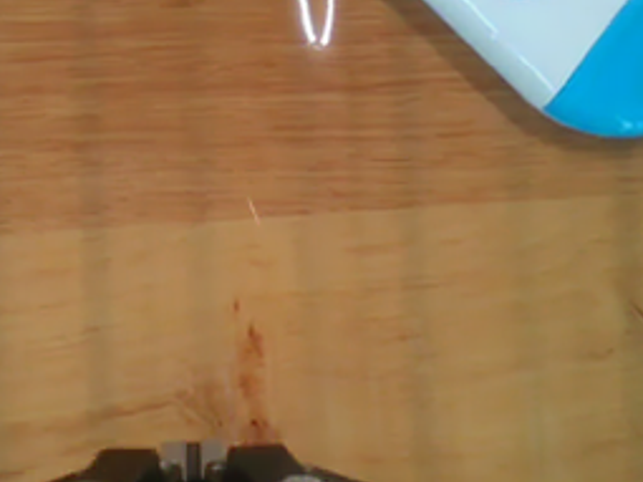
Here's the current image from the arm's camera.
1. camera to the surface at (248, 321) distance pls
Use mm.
402
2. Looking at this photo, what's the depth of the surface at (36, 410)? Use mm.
393
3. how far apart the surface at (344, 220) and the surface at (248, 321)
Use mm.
49
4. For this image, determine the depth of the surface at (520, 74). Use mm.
391
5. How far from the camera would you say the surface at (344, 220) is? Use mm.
405
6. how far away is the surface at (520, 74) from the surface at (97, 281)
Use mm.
162
